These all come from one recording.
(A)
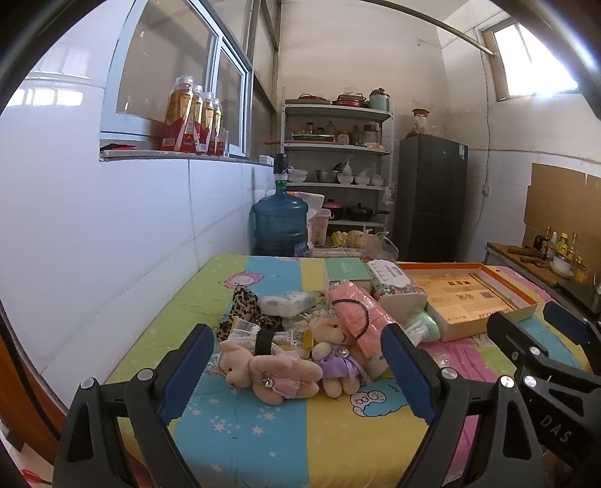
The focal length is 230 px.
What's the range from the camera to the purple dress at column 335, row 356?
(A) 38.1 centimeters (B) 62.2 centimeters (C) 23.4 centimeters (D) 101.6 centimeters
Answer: (C)
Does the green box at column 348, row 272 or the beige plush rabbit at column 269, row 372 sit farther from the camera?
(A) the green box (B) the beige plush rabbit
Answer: (A)
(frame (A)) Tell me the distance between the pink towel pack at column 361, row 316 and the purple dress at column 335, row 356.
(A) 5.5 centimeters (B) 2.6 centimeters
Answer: (A)
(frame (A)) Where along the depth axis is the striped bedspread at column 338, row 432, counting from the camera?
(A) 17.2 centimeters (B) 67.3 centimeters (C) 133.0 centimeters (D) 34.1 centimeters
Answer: (A)
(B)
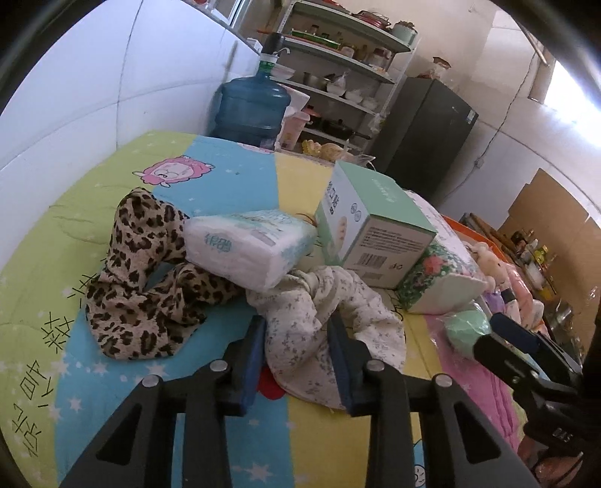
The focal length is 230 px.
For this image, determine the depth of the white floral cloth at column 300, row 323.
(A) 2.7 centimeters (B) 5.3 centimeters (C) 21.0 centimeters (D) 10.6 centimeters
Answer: (D)
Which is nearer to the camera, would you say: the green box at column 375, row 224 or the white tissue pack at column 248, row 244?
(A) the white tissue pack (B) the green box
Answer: (A)
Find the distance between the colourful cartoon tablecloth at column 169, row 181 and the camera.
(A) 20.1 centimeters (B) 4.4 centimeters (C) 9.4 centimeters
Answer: (A)
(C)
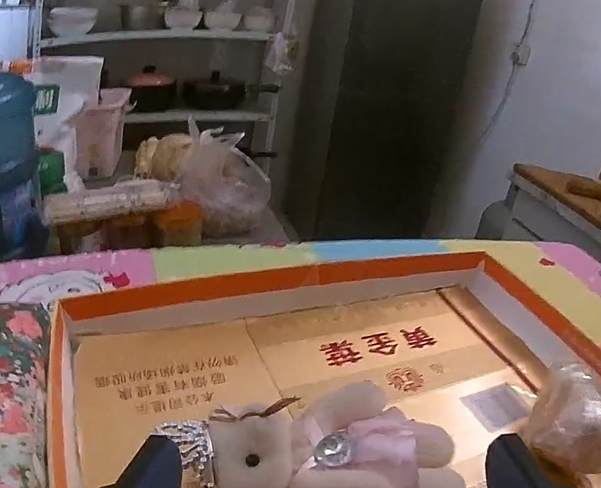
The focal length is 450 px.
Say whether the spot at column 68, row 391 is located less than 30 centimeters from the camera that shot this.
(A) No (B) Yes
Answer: (B)
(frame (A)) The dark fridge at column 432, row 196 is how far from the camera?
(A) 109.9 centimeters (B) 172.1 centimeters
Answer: (B)
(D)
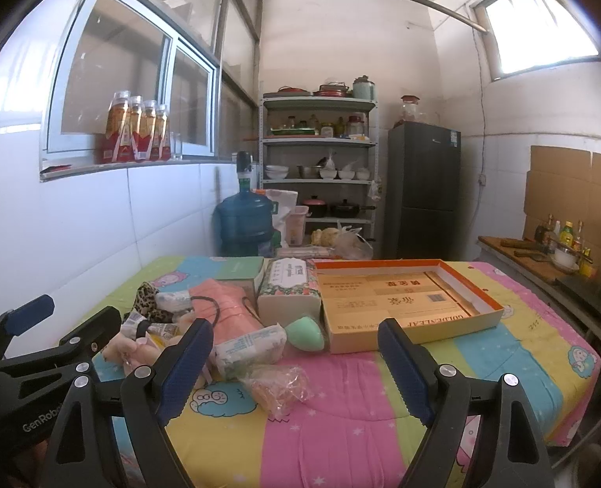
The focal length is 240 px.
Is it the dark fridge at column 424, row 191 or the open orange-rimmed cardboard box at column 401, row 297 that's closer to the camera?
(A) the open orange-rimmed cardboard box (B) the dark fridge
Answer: (A)
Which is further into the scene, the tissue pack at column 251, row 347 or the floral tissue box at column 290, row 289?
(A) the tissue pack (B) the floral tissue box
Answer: (B)
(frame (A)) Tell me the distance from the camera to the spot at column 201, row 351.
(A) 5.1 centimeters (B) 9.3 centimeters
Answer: (B)
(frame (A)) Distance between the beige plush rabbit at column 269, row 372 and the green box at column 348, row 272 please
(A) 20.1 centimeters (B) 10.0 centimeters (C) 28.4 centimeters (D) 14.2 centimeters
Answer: (A)
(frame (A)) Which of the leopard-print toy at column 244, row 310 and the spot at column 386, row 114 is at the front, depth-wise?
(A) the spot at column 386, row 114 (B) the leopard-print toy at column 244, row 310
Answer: (B)
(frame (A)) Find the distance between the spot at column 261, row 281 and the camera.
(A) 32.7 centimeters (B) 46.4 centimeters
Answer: (B)
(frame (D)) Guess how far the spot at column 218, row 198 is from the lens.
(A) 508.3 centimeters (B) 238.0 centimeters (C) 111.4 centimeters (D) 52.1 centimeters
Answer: (C)
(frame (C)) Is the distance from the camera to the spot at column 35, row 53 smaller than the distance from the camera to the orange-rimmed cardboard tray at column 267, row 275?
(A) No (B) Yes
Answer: (A)
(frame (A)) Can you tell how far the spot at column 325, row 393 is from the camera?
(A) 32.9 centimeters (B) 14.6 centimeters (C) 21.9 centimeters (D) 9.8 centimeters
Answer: (C)
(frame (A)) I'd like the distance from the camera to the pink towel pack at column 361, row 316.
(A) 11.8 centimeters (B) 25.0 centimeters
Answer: (B)
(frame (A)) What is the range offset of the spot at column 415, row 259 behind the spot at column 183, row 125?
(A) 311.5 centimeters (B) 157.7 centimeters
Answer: (B)
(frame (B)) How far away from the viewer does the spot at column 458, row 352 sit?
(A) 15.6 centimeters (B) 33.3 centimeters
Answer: (A)
